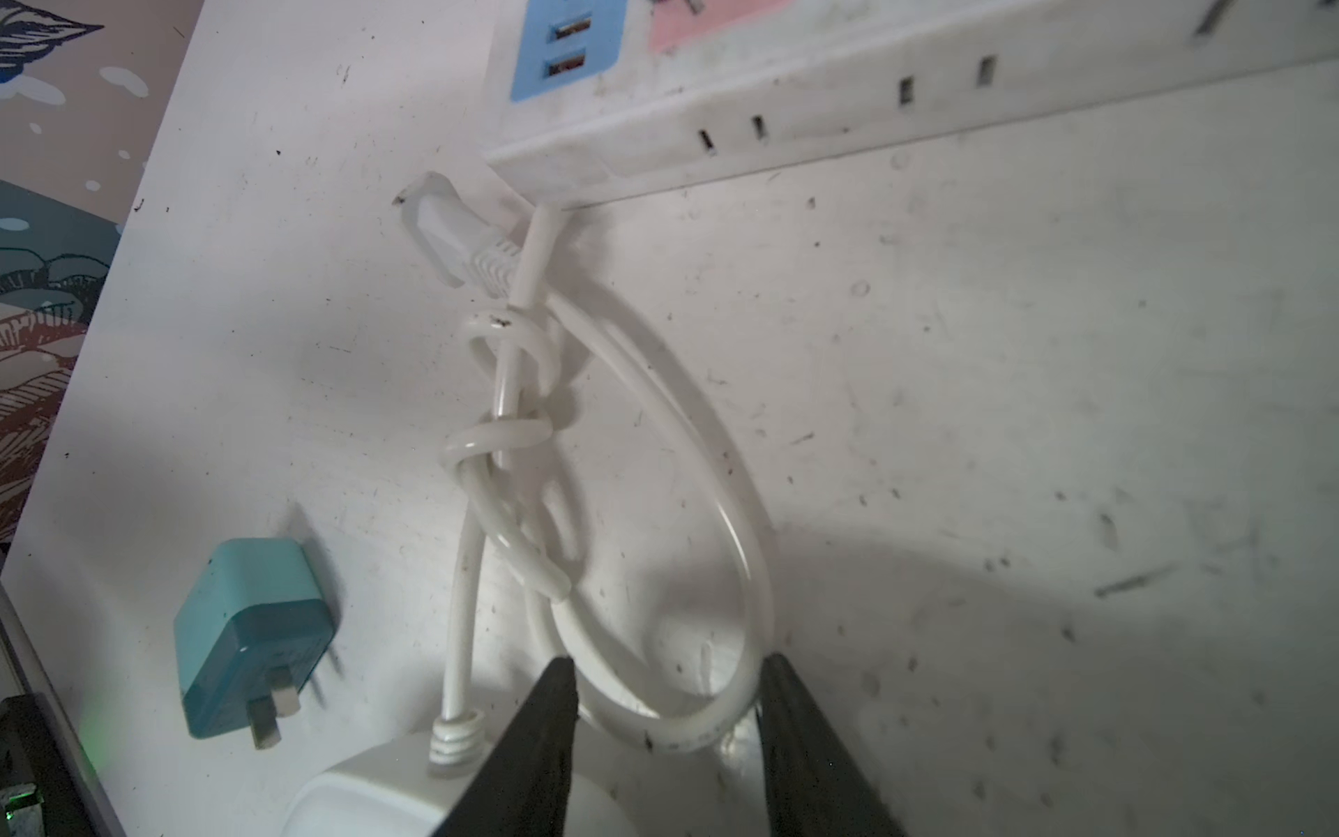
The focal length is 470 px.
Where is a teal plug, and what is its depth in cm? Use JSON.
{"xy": [253, 626], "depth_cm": 14.2}
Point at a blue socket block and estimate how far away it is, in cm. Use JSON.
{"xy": [574, 30], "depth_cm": 12.1}
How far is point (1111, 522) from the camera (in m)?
0.078
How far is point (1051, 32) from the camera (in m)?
0.075
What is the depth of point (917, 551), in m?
0.090
